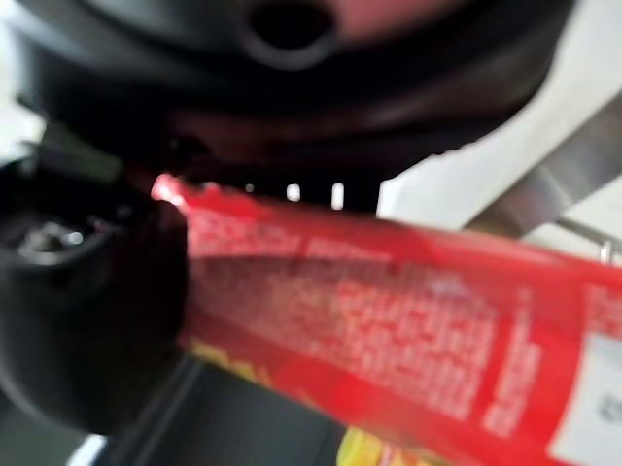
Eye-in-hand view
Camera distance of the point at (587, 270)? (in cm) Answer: 6.7 cm.
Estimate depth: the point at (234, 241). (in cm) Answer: 8.0 cm.
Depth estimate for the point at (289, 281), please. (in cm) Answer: 7.5 cm.
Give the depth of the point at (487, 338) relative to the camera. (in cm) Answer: 6.4 cm.
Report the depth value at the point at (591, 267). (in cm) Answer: 6.7 cm.
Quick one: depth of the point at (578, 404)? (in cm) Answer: 5.7 cm.
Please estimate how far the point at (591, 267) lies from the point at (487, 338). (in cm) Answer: 3.0 cm.
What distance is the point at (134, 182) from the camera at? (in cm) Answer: 6.0 cm.
